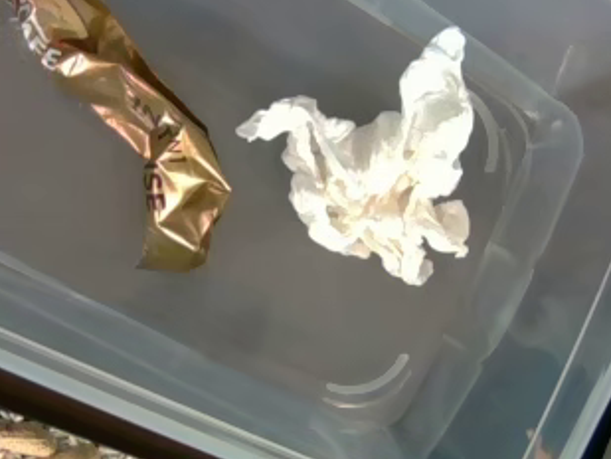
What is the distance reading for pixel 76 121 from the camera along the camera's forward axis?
0.263 m

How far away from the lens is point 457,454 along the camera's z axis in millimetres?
247

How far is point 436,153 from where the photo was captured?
0.743 feet

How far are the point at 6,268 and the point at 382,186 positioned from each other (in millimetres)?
150

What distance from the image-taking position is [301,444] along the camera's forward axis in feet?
0.831

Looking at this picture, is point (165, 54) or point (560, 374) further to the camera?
point (165, 54)

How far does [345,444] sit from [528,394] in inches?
3.41

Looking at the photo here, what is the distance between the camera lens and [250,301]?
274 mm

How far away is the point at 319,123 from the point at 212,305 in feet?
0.296

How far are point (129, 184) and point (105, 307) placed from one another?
0.051m

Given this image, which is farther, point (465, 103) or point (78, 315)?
point (78, 315)

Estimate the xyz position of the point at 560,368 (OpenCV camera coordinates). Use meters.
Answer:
(0.085, 0.046, 0.209)

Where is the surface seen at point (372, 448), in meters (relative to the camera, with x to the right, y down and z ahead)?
(0.030, 0.096, 0.276)

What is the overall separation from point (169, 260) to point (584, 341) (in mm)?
152

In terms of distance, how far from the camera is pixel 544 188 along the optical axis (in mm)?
301

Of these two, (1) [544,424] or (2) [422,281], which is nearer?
(1) [544,424]

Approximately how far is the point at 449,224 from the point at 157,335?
127mm

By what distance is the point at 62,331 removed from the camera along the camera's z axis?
0.800 ft

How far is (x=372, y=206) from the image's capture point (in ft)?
0.821

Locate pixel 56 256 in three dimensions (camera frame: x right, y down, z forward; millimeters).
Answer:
(-99, 11, 258)

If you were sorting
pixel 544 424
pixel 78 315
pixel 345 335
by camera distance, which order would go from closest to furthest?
pixel 544 424
pixel 78 315
pixel 345 335

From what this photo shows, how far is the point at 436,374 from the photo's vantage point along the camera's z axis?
0.945 feet

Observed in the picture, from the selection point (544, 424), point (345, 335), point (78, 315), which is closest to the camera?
point (544, 424)
